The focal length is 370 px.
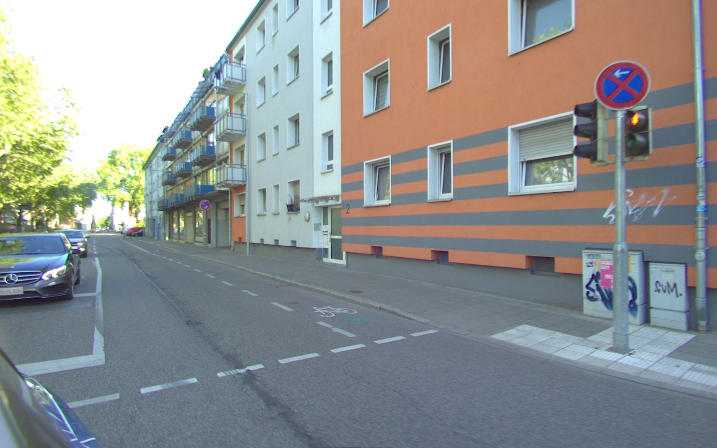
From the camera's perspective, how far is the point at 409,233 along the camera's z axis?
9936mm

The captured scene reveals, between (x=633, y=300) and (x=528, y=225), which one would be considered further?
(x=528, y=225)

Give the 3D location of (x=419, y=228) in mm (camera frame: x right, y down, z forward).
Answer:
(1711, 141, 9614)

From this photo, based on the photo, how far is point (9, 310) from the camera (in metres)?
7.13

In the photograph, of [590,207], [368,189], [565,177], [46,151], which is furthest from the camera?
[46,151]

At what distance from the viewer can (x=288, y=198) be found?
1639 centimetres

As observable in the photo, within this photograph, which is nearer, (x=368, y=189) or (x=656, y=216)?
(x=656, y=216)

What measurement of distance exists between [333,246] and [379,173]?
381cm

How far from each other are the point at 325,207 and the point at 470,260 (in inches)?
290

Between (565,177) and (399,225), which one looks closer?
(565,177)

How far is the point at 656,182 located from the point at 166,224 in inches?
1956

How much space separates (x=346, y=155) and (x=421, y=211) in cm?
400

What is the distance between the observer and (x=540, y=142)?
7.30 metres

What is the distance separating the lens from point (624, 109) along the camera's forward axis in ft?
15.1

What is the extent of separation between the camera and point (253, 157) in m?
20.0

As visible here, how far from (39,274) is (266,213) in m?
11.0

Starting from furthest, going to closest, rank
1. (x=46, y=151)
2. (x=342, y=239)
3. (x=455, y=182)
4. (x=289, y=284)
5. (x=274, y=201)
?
(x=46, y=151)
(x=274, y=201)
(x=342, y=239)
(x=289, y=284)
(x=455, y=182)

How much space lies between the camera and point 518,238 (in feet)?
24.2

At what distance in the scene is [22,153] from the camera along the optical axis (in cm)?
3911

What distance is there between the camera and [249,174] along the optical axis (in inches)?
806

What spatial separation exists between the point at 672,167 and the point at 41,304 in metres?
11.6

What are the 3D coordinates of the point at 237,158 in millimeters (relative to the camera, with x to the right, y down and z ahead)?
(-7121, -3855, 22918)

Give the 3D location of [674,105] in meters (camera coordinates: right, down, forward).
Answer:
(4.60, -1.62, 5.32)
